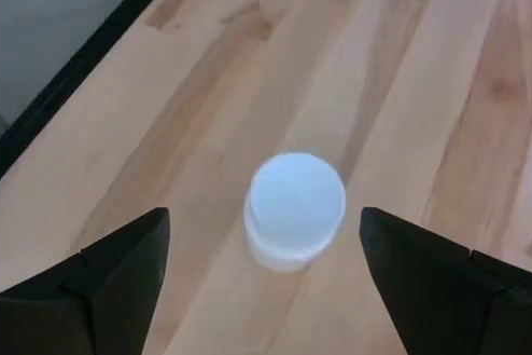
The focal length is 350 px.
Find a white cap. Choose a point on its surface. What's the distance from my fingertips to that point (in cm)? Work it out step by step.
Where the fingertips would meet: pixel (274, 226), depth ≈ 10.9 cm
White cap: pixel (296, 196), depth ≈ 13.1 cm
Forward = object depth - fingertip depth = 13.1 - 10.9 = 2.2 cm
Right of the fingertips ≈ 1.0 cm
Down from the fingertips ≈ -0.7 cm
Straight-line distance = sqrt(forward^2 + right^2 + down^2) = sqrt(2.2^2 + 1.0^2 + (-0.7)^2) = 2.5 cm
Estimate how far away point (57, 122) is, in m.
0.229
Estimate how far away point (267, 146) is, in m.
0.216
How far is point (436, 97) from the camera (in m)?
0.225
